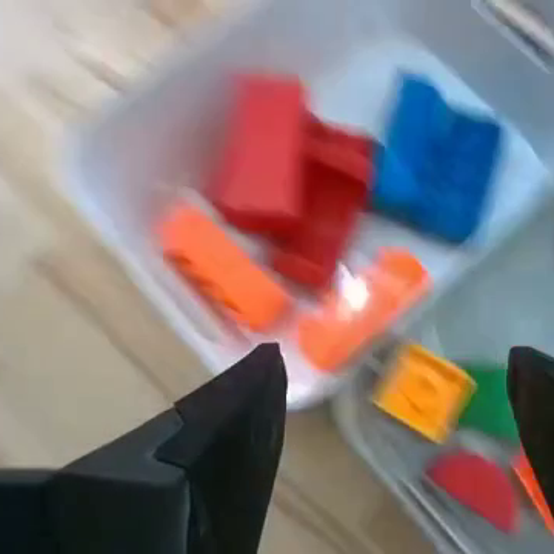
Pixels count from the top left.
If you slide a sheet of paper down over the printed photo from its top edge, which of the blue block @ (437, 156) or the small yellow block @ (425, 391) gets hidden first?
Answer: the blue block
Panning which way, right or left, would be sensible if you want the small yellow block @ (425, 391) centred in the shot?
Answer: right
